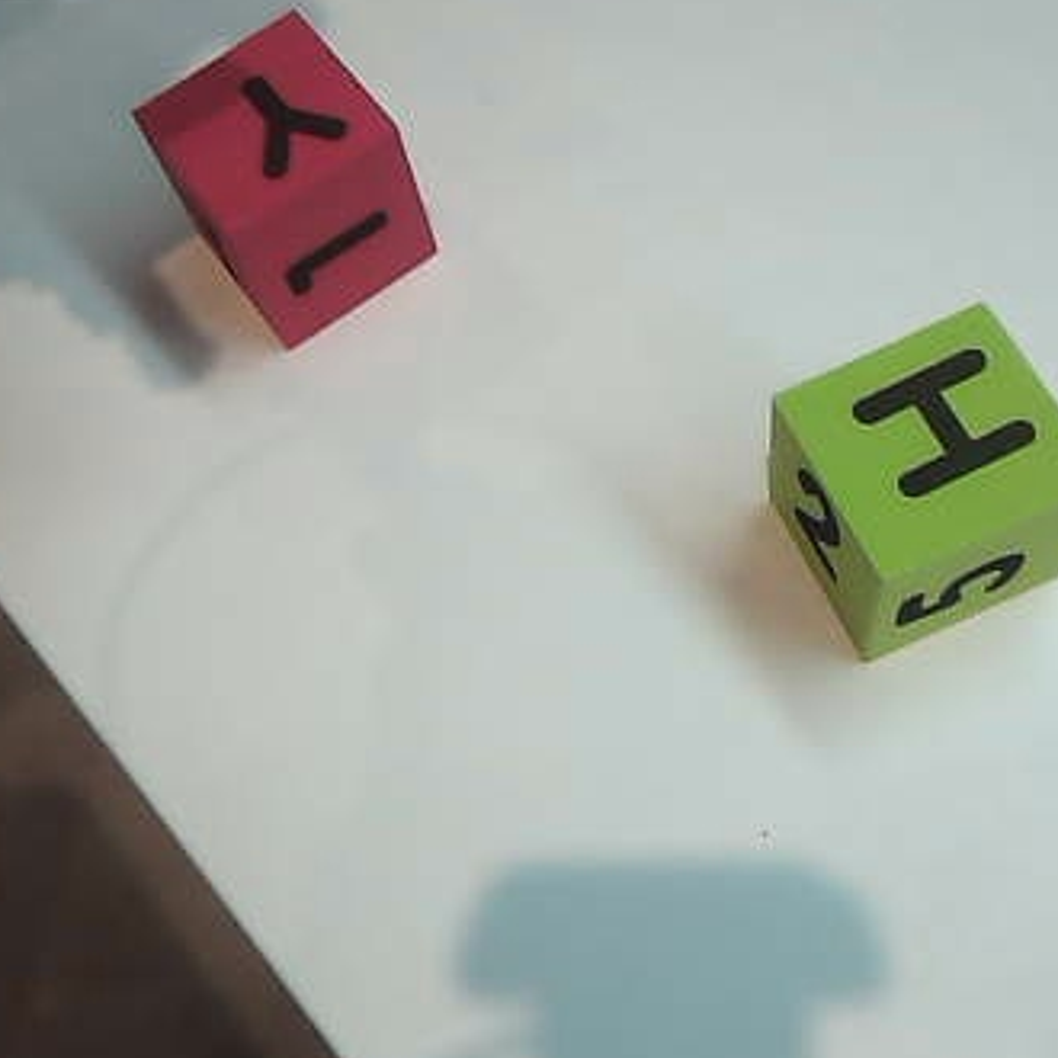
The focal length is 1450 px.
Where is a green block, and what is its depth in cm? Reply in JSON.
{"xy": [937, 485], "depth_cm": 30.5}
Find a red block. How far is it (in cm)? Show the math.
Position in the image: (280, 155)
Edge pixels: (203, 235), (387, 118)
Apparent size = sqrt((387 - 203)**2 + (235 - 118)**2) = 218 px
Real size ~ 5.4 cm
Depth = focal length * real size / apparent size = 1450 * 5.4 / 218 = 35.9 cm
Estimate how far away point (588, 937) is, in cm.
33.0
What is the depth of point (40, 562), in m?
0.385
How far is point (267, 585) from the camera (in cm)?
37.4
